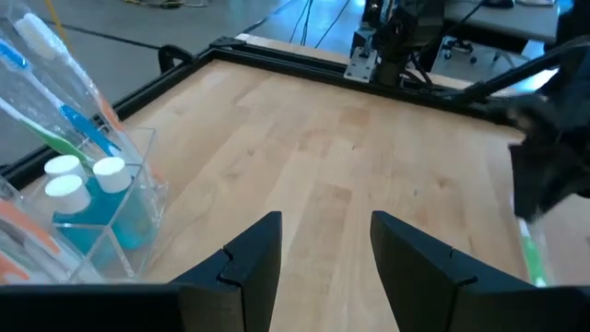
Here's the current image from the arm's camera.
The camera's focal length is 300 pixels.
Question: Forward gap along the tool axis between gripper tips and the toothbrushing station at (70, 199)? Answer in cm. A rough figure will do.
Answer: ~9cm

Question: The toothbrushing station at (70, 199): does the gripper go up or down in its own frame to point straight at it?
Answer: down

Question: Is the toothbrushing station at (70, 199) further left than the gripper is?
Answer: yes

